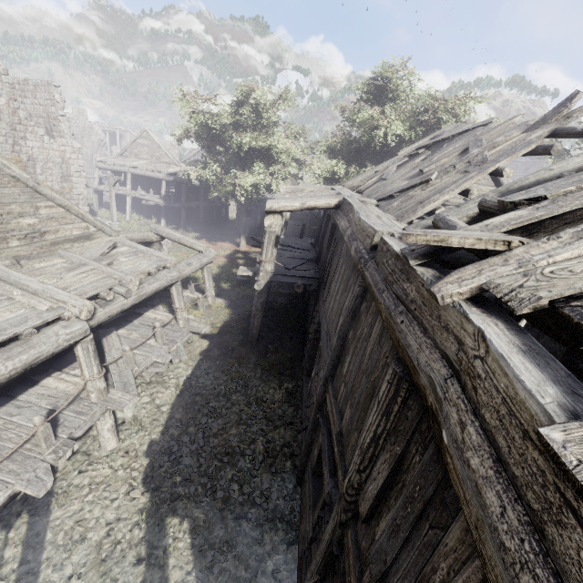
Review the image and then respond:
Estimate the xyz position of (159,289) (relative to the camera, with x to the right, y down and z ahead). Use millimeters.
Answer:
(-4311, -75, 9547)

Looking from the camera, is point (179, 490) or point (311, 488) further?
point (179, 490)

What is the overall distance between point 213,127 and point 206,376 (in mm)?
15546

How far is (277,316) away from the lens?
41.2 feet

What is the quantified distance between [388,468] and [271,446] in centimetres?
661

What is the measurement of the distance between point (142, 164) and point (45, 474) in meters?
30.5

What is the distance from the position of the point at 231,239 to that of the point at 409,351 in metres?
25.5

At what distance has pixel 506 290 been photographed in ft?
6.99

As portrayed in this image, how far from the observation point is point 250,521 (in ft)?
22.6

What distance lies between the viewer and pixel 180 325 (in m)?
11.3

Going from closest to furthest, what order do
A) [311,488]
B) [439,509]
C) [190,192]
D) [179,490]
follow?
[439,509], [311,488], [179,490], [190,192]

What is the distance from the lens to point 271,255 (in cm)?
993

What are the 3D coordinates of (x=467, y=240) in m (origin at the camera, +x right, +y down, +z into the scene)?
(1.62, -0.46, 2.68)

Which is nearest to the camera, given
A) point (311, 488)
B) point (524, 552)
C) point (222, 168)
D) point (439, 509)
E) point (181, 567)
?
point (524, 552)

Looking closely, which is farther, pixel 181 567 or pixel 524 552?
pixel 181 567

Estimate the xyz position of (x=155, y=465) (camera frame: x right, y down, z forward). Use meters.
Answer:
(-3.62, 4.62, 7.76)

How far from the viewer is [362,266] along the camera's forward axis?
5027mm

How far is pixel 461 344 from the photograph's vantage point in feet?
6.98

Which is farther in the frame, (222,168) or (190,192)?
(190,192)

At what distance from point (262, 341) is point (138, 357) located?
14.5 feet

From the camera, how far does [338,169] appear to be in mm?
16609

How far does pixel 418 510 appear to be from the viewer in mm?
2225

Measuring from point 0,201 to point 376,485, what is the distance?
9.53m
